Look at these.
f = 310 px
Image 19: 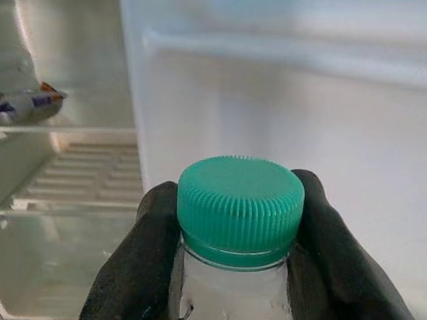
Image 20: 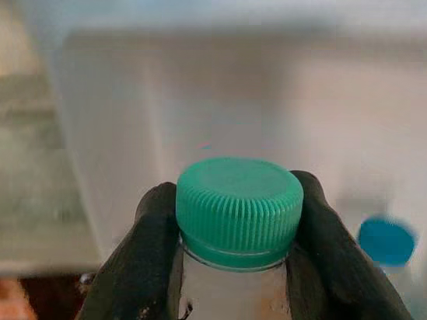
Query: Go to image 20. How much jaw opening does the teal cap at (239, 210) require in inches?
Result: My estimate is 1.1 inches.
